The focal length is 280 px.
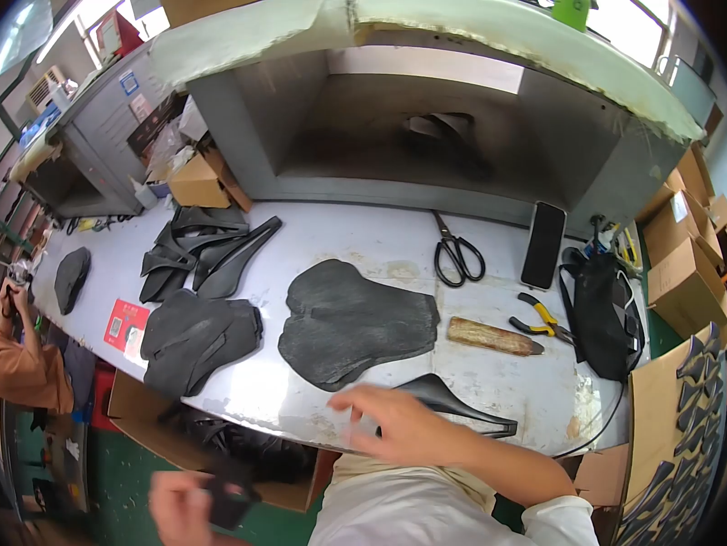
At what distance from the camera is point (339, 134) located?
54.4 centimetres

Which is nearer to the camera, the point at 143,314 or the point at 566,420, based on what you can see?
the point at 566,420

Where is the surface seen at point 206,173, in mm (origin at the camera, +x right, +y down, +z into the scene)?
(-363, -236, 548)

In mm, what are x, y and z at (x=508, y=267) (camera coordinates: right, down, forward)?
(288, -14, 501)

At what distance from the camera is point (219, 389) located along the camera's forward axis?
16.68 inches

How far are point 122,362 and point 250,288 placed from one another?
1.294ft

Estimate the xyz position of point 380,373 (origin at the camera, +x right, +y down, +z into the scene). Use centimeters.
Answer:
(2.9, 16.1, 43.0)

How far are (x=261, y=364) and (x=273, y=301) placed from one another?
4.61 inches

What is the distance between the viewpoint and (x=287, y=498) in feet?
1.787

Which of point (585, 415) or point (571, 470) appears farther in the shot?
point (571, 470)

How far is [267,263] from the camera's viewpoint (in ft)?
1.762

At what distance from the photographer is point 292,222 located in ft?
1.878

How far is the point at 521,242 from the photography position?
532 mm

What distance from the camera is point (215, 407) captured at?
413mm

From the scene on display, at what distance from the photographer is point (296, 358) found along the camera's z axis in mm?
442

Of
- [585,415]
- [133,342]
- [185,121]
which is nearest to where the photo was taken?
[585,415]

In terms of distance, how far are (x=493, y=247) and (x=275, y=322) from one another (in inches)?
17.53

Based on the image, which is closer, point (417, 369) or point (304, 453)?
point (417, 369)

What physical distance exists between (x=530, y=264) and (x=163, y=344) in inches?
28.76

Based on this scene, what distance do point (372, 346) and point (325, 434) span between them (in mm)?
166

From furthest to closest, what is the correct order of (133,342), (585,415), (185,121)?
(133,342) → (185,121) → (585,415)

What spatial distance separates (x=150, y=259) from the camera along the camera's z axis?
51.8 centimetres

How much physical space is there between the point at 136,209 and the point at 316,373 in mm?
729
